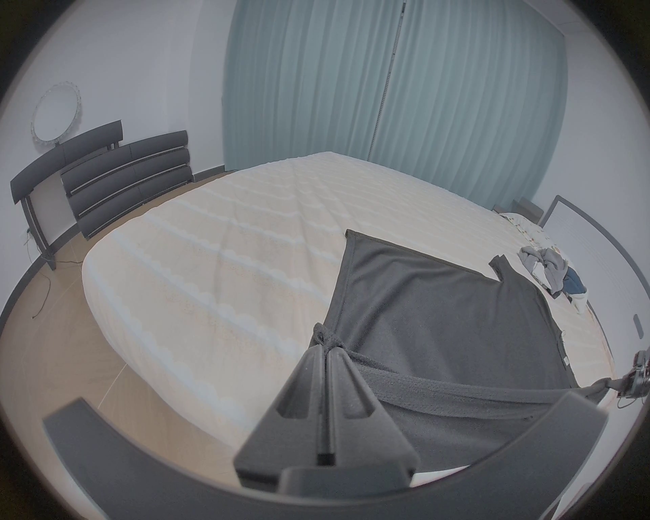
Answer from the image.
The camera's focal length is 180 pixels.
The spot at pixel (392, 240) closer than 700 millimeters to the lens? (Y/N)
Y
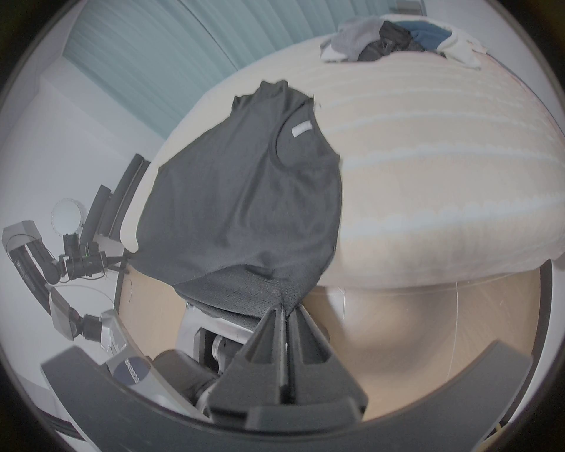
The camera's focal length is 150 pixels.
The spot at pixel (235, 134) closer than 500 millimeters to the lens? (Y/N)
Y
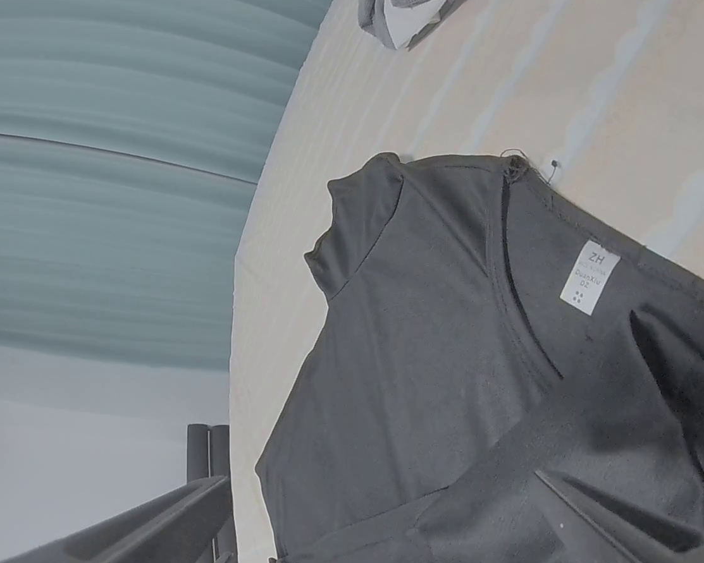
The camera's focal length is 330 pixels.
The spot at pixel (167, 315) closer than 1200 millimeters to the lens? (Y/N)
N
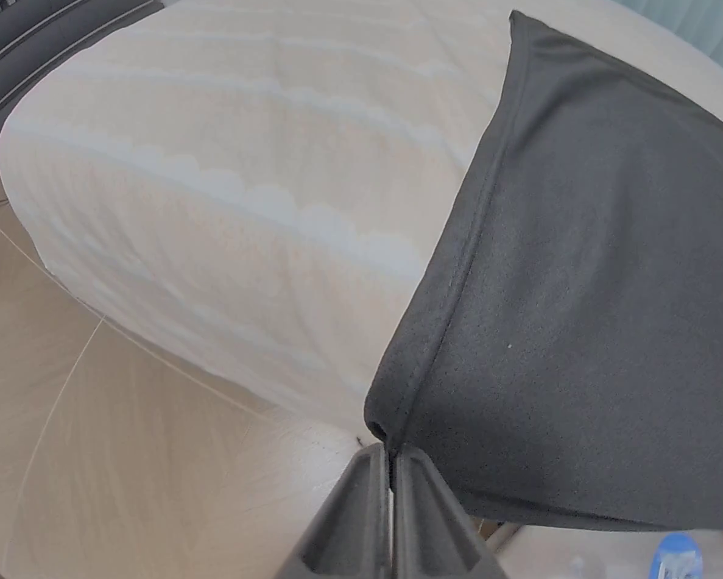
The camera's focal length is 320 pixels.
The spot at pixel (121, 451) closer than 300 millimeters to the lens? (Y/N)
N
